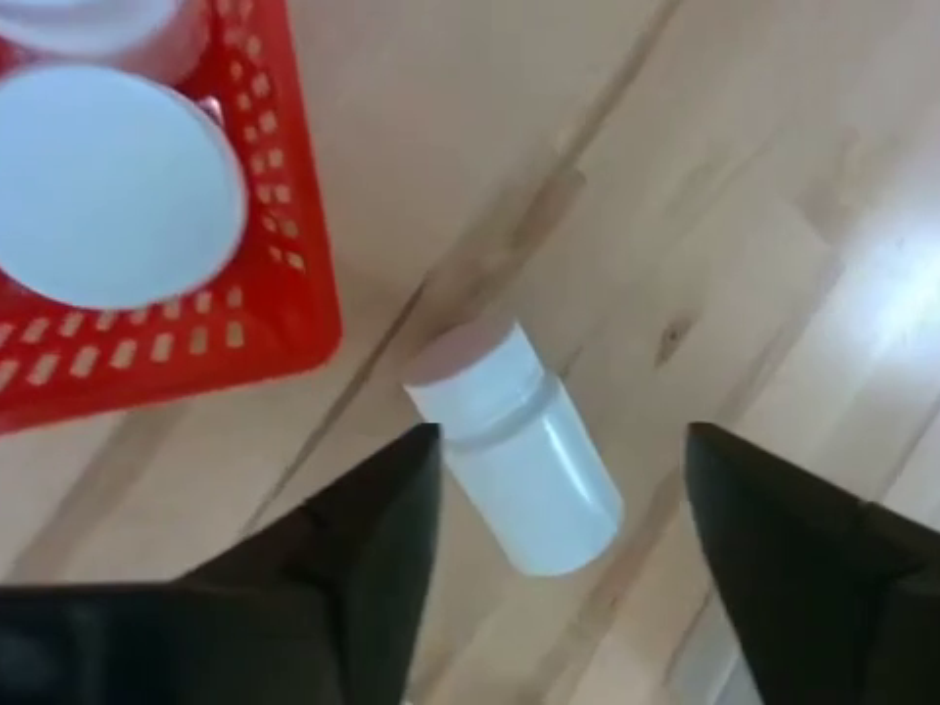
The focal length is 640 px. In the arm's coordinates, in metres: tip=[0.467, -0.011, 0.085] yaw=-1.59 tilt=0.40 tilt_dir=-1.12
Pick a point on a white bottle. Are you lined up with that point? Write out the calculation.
White bottle: at (525, 463)
Going straight down, the gripper lands at: (481, 383)
Offset right in the picture ~ 0.011 m
Offset up in the picture ~ -0.022 m
Picture right, in the arm's axes = (cos(yaw), sin(yaw)) = (cos(-1.59), sin(-1.59)) = (-0.019, -1.000)
Picture up, in the arm's axes = (-sin(yaw), cos(yaw)) = (1.000, -0.019)
Move = offset right * picture right + offset up * picture up = 0.011 * (-0.019, -1.000) + (-0.022) * (1.000, -0.019) = (-0.022, -0.011) m
Goal = tip + move = (0.467, -0.011) + (-0.022, -0.011) = (0.445, -0.022) m
Distance to move = sqrt((-0.022)**2 + (-0.011)**2) = 0.025 m
Lined up (within 0.02 m)? 0.025 >= 0.02, so no
